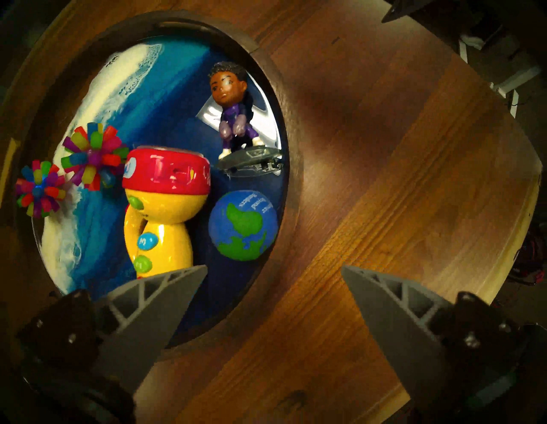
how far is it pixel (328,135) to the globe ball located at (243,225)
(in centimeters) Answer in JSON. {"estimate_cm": 15.2}
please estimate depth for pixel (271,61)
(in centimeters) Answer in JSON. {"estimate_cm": 19.1}
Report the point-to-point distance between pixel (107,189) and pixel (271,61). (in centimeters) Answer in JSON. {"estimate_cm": 24.1}
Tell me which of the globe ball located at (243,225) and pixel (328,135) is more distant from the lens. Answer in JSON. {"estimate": "pixel (328,135)"}
